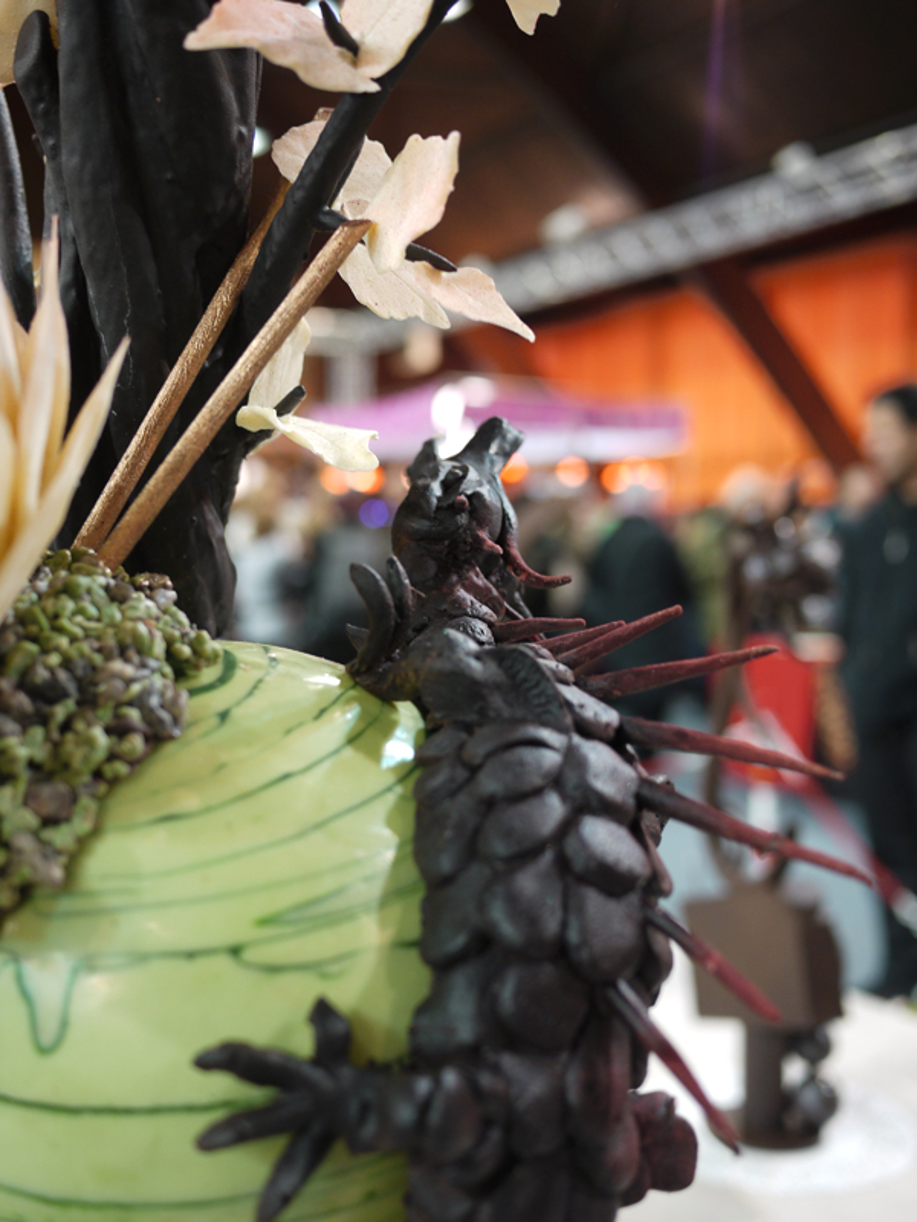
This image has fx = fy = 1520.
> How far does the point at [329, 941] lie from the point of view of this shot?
36.4 cm
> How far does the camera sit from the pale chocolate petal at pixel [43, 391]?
35.3 cm
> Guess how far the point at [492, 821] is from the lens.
36.0 cm
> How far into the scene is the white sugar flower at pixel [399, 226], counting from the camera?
40.6 cm
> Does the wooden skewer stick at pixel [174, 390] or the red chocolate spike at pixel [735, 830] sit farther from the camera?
the wooden skewer stick
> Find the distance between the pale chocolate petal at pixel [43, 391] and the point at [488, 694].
12.8 cm
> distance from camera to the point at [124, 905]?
36.3 cm
